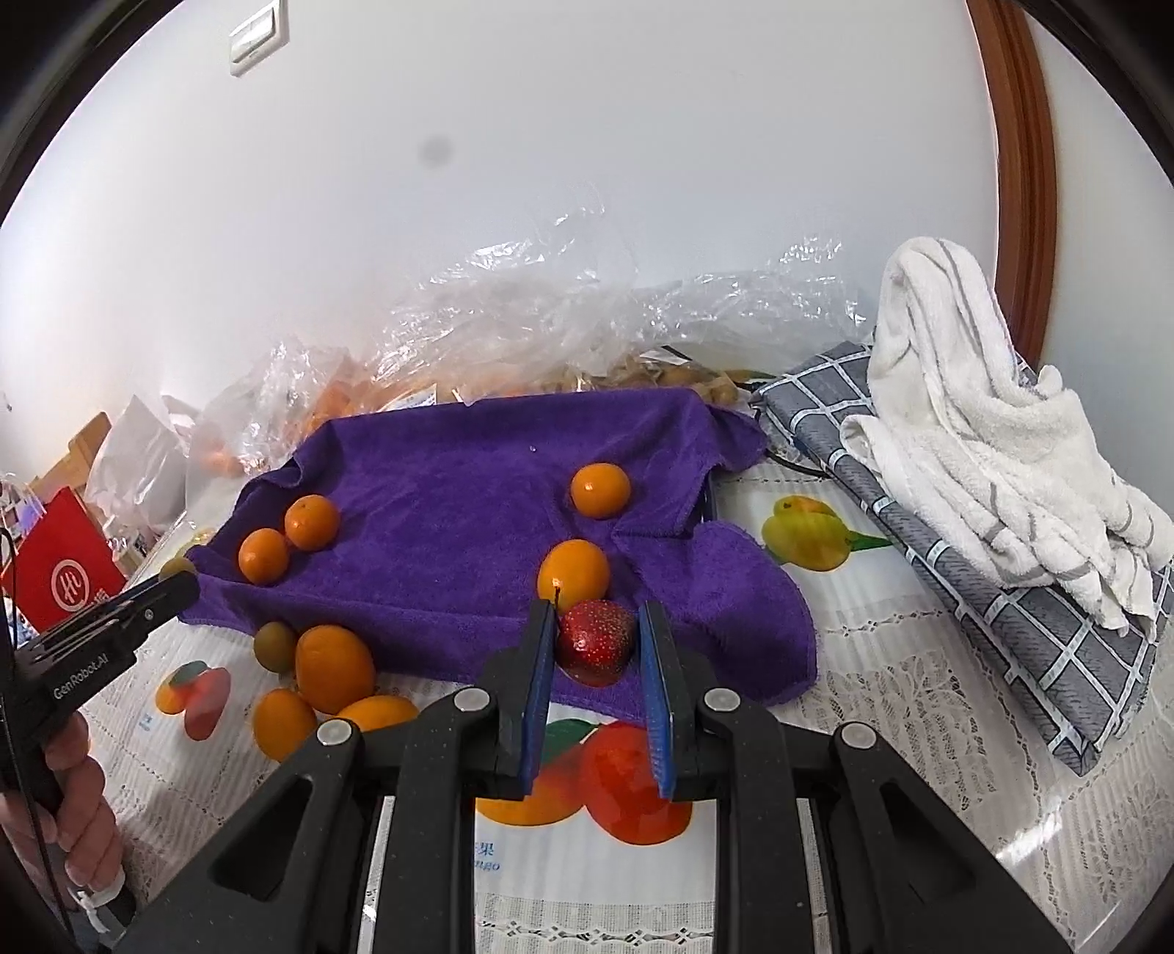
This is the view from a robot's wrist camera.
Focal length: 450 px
Measured across, the red fruit at (596, 630) comes to 1.8 centimetres.
Comparing the purple cloth and the red fruit at (596, 630), the smaller distance from the camera belongs to the red fruit.
